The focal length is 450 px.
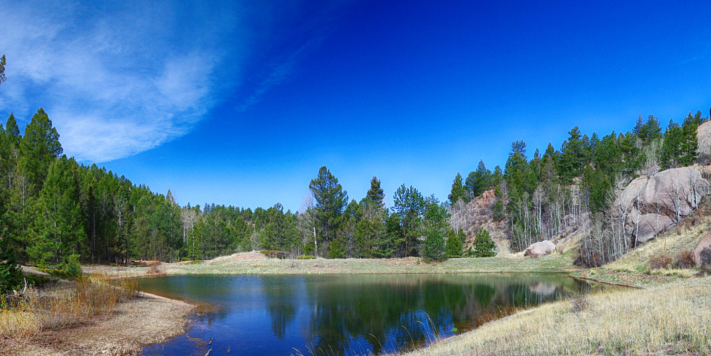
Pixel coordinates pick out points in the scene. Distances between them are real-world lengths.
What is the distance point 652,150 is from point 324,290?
2343 inches

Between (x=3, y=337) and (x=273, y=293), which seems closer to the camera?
(x=3, y=337)

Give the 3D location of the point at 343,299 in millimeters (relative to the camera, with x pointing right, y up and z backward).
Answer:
(-1067, -10184, -36054)

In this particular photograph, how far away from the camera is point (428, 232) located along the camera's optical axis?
6609cm

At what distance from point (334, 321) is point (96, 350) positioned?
1337 cm

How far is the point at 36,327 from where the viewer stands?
16352mm

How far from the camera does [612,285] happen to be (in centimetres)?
3692

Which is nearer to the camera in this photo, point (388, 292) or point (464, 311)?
point (464, 311)

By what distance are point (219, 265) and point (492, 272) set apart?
131 ft

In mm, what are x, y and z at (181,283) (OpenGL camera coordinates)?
(-18981, -11787, -47473)

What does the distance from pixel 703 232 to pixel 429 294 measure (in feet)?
86.0

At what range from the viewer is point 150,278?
167 ft

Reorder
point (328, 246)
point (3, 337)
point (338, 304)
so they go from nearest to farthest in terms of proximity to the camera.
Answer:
point (3, 337)
point (338, 304)
point (328, 246)

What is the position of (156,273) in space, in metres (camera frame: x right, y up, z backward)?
(-26.13, -12.84, -56.95)

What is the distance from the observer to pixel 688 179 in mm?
53533

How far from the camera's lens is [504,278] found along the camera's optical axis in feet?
169

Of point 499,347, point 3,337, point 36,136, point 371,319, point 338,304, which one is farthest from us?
point 36,136

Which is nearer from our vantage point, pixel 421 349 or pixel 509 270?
pixel 421 349

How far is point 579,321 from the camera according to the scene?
42.0 feet

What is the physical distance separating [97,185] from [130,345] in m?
54.6

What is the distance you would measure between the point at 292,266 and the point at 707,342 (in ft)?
203

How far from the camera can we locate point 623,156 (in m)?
81.8

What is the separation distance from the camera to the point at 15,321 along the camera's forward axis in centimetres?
1586
